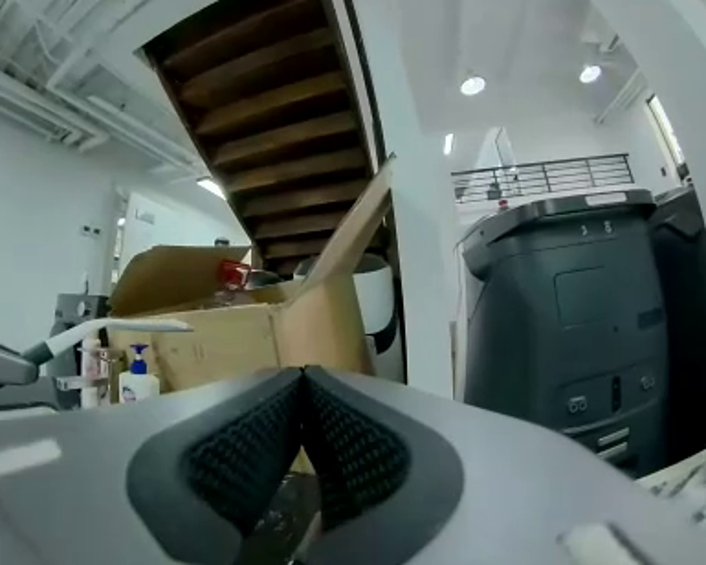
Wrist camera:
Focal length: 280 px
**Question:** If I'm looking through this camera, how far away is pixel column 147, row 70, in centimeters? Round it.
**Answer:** 118

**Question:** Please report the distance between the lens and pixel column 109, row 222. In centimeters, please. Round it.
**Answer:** 209

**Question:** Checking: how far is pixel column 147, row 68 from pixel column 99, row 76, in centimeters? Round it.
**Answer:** 60

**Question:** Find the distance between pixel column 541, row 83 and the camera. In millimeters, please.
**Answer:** 4190

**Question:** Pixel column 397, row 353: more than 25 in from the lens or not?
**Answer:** Yes

